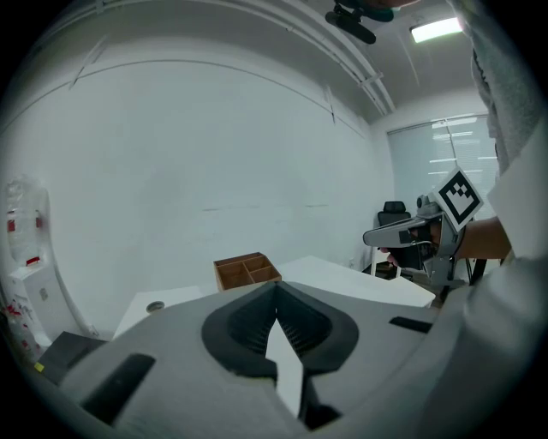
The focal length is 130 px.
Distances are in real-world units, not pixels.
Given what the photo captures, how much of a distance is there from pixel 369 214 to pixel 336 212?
0.911 meters

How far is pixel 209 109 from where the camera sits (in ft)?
1.957

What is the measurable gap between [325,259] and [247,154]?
1.114 m

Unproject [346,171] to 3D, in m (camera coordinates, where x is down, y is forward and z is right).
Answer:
(-0.542, 1.316, 0.820)

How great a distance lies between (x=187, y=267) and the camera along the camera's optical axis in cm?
59.5

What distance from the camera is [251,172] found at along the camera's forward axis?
2.512 feet

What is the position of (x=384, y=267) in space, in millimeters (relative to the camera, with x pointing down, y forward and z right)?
(801, 1681, 1805)

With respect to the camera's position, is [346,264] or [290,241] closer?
[290,241]

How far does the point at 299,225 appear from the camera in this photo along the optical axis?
973 millimetres

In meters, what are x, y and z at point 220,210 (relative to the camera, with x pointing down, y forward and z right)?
(-0.044, 0.682, -0.297)

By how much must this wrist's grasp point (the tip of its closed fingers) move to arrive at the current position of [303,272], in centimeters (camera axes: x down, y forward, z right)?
(20.0, 46.5, 12.9)

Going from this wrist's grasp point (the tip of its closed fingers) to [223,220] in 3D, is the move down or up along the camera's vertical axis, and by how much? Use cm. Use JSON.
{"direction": "up", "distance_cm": 4.1}

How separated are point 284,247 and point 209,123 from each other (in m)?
0.936

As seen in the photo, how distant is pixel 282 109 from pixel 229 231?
1.019m

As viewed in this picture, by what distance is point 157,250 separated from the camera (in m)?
0.516

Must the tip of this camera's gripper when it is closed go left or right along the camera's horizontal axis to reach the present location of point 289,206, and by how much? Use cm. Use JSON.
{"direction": "right", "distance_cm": 10.3}

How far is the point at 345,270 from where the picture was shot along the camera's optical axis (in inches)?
21.42

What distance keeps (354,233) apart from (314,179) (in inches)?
35.65

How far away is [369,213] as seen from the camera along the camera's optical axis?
1677mm

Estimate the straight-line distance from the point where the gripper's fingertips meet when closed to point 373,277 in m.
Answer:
0.565

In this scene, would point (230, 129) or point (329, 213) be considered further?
point (329, 213)

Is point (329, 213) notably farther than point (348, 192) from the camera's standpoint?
No

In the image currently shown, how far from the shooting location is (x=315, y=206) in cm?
105.8

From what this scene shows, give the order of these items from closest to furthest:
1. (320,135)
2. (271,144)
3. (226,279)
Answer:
(226,279) < (271,144) < (320,135)

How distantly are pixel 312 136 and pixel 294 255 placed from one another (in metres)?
1.038

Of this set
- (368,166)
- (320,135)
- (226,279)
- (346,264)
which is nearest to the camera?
(226,279)

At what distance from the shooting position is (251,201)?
0.774 meters
